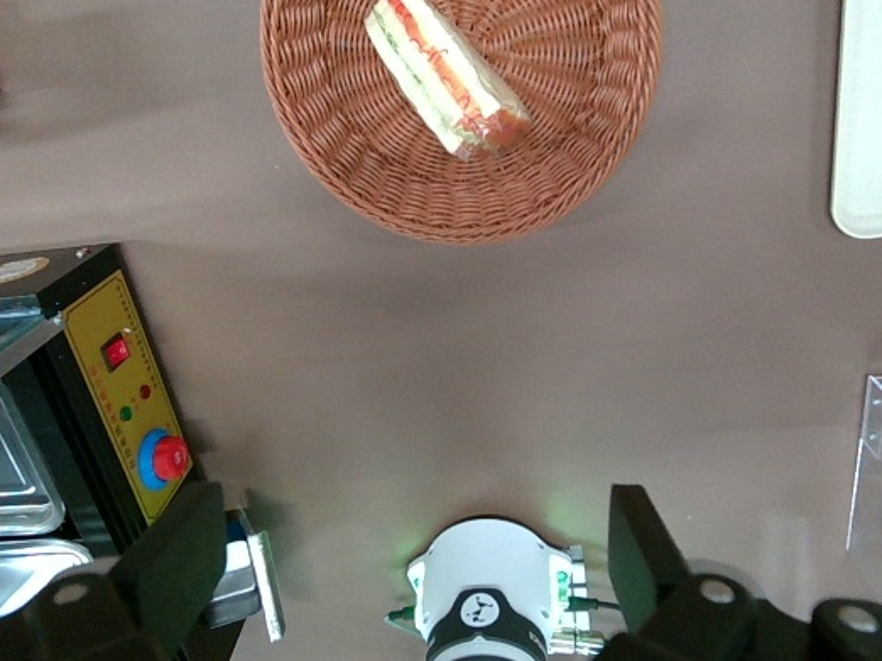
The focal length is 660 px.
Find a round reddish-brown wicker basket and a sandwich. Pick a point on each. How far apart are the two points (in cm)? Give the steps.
Round reddish-brown wicker basket: pixel (333, 156), depth ≈ 52.9 cm
Sandwich: pixel (443, 70), depth ≈ 44.1 cm
Difference across the image ≈ 10.1 cm
Depth difference = 52.9 − 44.1 = 8.8 cm
Straight-line distance = √(difference across the image² + depth difference²) = √(10.1² + 8.8²) = 13.4 cm
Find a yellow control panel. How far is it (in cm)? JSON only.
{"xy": [119, 377], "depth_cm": 59.9}
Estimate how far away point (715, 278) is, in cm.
59.8
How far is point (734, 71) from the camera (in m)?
0.523
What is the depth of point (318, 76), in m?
0.523
